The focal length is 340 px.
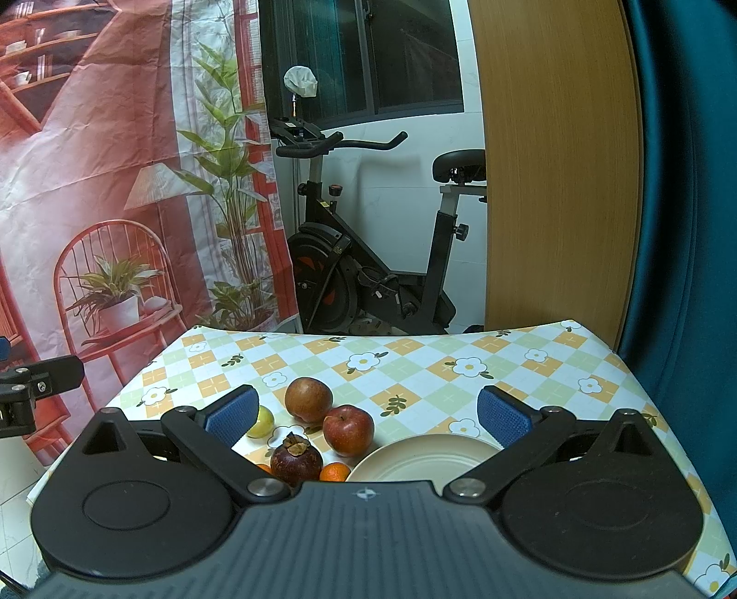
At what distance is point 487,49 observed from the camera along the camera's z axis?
48.4 centimetres

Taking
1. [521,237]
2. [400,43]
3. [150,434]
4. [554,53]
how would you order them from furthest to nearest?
1. [400,43]
2. [521,237]
3. [554,53]
4. [150,434]

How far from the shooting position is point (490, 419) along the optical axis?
0.118m

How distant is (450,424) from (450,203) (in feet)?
2.472

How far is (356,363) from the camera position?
575 mm

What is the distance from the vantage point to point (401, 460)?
357mm

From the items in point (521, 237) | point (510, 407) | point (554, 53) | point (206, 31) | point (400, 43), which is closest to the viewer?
point (510, 407)

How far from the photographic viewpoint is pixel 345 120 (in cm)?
149.6

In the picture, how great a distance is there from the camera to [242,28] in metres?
0.917

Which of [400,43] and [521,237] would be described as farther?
[400,43]

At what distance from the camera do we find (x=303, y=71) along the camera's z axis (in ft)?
4.750

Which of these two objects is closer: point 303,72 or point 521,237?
point 521,237

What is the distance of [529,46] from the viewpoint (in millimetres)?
435

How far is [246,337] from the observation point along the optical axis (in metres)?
0.705

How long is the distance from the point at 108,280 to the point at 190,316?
0.321 meters

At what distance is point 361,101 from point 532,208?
1229 millimetres

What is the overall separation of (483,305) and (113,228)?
1349 millimetres

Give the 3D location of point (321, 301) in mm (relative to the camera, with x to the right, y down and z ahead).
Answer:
(-189, -11, 1470)

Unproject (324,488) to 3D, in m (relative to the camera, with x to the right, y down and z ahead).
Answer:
(-0.007, 0.034, 0.056)

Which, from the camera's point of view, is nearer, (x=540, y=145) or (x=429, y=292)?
(x=540, y=145)

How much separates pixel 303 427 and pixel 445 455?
194 millimetres

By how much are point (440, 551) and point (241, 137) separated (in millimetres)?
1278

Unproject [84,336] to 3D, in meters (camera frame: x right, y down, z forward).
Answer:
(-0.816, 0.094, 0.747)
